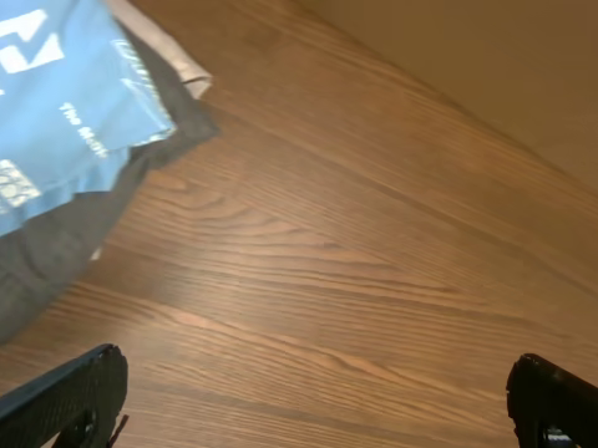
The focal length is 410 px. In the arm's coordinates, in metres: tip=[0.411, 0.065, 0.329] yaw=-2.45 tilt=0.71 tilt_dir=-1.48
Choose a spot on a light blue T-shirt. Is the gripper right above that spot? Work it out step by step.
Light blue T-shirt: pixel (6, 112)
Where the gripper would land: (169, 291)
Offset right in the image ≈ -0.120 m
Offset up in the image ≈ 0.126 m
Image right, in the arm's axes = (cos(yaw), sin(yaw)) = (cos(-2.45), sin(-2.45)) = (-0.770, -0.638)
Image up, in the arm's axes = (-sin(yaw), cos(yaw)) = (0.638, -0.770)
Move = offset right * image right + offset up * image up = -0.120 * (-0.770, -0.638) + 0.126 * (0.638, -0.770) = (0.173, -0.020) m
Target = tip + move = (0.411, 0.065) + (0.173, -0.020) = (0.584, 0.045) m
Distance to move = sqrt(0.173^2 + (-0.020)^2) = 0.174 m
Lined up (within 0.02 m)? 0.174 >= 0.02, so no
